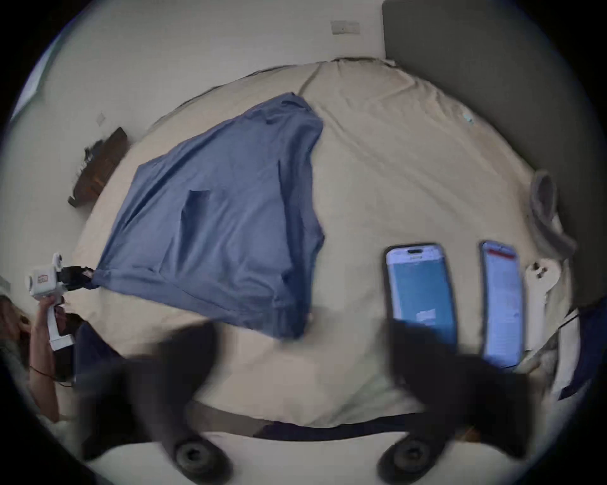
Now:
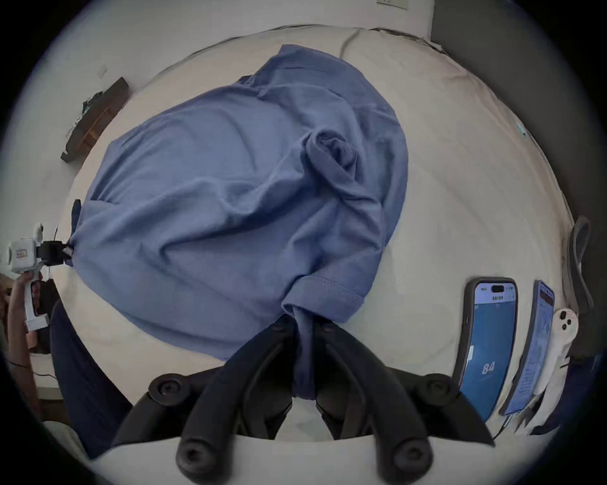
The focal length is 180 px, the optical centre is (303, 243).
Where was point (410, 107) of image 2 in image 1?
[340, 139]
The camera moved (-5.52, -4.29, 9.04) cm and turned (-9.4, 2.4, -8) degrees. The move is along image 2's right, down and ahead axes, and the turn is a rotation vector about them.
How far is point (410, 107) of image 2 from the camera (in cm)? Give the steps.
Match in image 1: (340, 139)
Lens distortion: too large to triangulate
Depth: about 16.0 cm
